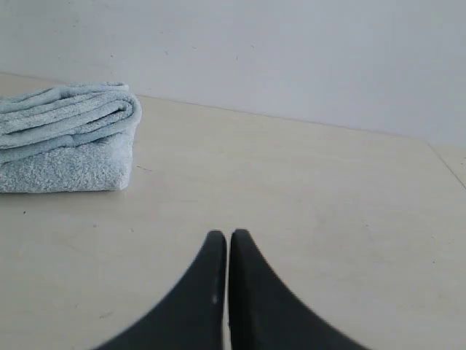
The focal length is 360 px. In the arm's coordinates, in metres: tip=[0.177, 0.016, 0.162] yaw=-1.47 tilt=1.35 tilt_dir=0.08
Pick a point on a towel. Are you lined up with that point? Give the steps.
Towel: at (65, 138)
Going straight down, the gripper lands: below the image
Gap right in the image ~ -0.167 m
Gap up in the image ~ 0.264 m
Image right, in the arm's axes = (cos(yaw), sin(yaw)) = (cos(-1.47), sin(-1.47)) = (0.101, -0.995)
Image up, in the arm's axes = (-sin(yaw), cos(yaw)) = (0.995, 0.101)
Move = gap right * image right + gap up * image up = -0.167 * (0.101, -0.995) + 0.264 * (0.995, 0.101) = (0.246, 0.193) m
New position = tip + move = (0.177, 0.016) + (0.246, 0.193) = (0.423, 0.209) m
Length of the move = sqrt(0.246**2 + 0.193**2) = 0.313 m
Lined up (within 0.02 m)? 0.313 >= 0.02, so no
